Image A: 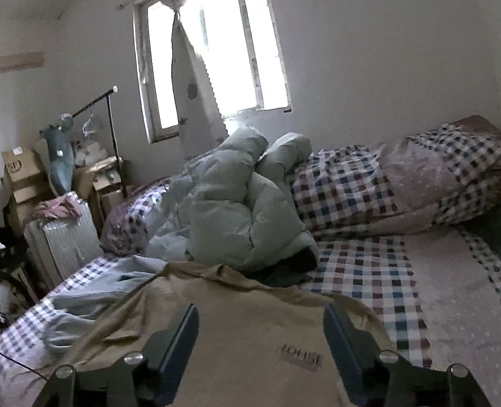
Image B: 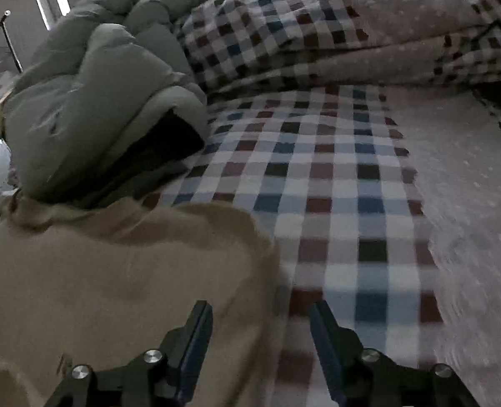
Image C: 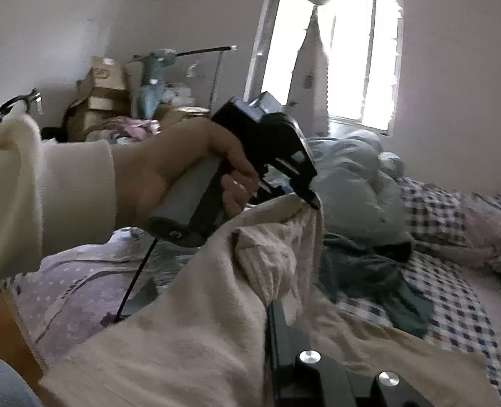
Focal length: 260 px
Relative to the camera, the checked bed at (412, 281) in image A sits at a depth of 20.6 in.
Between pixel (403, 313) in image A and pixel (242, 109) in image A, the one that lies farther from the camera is pixel (242, 109) in image A.
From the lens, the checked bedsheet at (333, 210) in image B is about 9.1 in away.
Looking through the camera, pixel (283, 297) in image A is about 20.2 in away.
